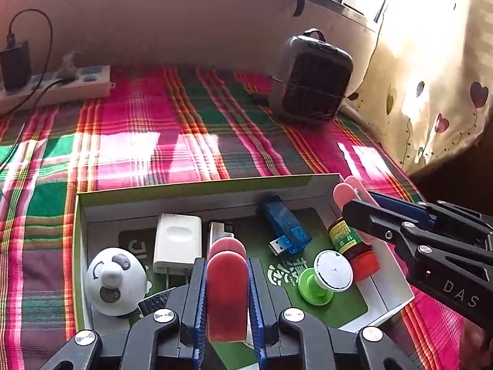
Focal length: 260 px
> the white charger @ 179,233, width
Options: 1.9 cm | 3.2 cm
3.2 cm
